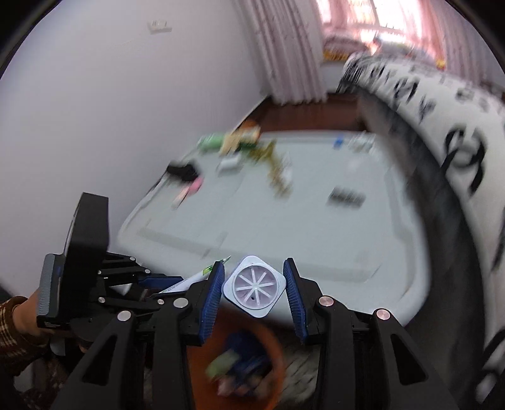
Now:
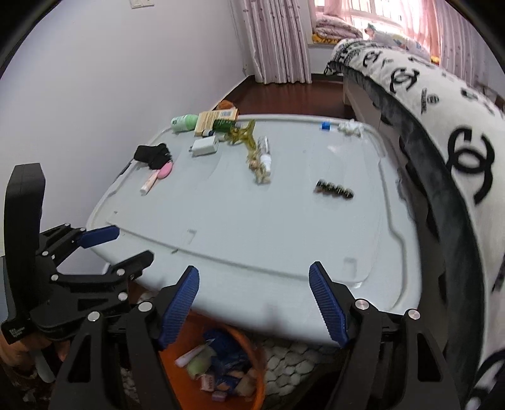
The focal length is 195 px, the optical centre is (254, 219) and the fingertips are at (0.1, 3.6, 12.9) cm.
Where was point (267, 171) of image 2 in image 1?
[288, 183]
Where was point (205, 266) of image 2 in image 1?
[232, 266]
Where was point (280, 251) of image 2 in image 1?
[297, 253]
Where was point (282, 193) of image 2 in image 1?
[300, 203]
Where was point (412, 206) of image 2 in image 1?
[420, 210]
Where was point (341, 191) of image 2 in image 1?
[351, 200]
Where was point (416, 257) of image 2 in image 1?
[421, 256]
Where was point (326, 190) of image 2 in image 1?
[339, 200]
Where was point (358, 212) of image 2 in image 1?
[366, 218]
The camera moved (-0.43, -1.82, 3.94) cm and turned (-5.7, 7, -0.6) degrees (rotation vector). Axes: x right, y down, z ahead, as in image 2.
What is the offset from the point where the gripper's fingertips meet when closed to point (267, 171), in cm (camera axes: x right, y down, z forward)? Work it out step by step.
In image 1: (288, 183)
Lens distortion: small
Corrected for the turn = (288, 183) rotated by (5.7, -7, 0.6) degrees = (265, 163)
Parallax in y = 163 - 171 = -8 px, too small to triangulate
Estimated depth ≈ 32.0 cm
Right of the camera ≈ 2.3 cm
Down from the camera ≈ -8.0 cm
Offset = (right, down, depth) - fingertips = (2.3, -8.0, 32.0) - (0.1, 3.6, 12.9) = (2.2, -11.6, 19.1) cm
Between the fingers? no
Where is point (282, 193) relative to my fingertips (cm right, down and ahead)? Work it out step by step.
In image 1: (300, 203)
Lens distortion: small
Corrected for the turn = (300, 203) rotated by (5.7, -7, 0.6) degrees = (276, 184)
Parallax in y = 184 - 193 = -9 px, too small to triangulate
Estimated depth ≈ 29.8 cm
Right of the camera ≈ 4.5 cm
Down from the camera ≈ -4.0 cm
Offset = (right, down, depth) - fingertips = (4.5, -4.0, 29.8) - (0.1, 3.6, 12.9) = (4.4, -7.6, 16.9) cm
Between the fingers? no
